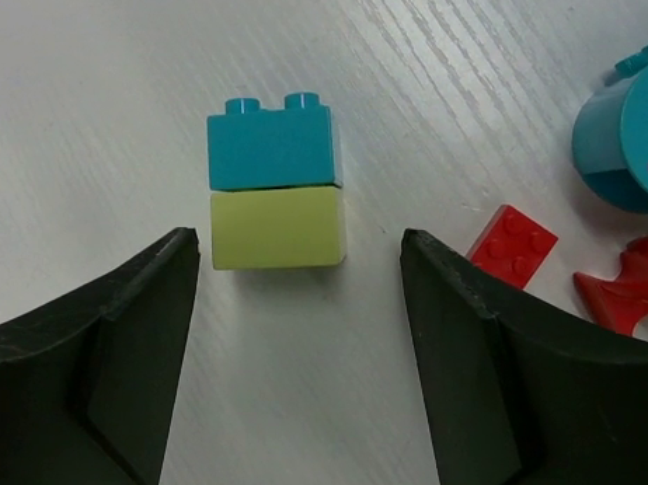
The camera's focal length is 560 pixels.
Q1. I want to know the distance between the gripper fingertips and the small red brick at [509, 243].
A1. 5.7 centimetres.

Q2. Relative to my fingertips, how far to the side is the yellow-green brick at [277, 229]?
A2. Left 0.5 centimetres.

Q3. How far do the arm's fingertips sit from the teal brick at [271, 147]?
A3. 2.8 centimetres.

